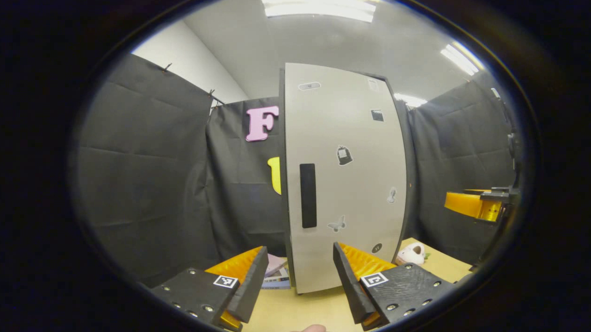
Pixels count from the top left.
What's the camera depth reading for the surface at 253,200? Round it. Tell me briefly. -> 0.99 m from the camera.
What's the camera depth reading for the surface at 332,218? Round it. Tell me briefly. -> 0.39 m from the camera.
What's the camera depth reading for the surface at 374,82? Round it. Tell me briefly. -> 0.42 m from the camera.
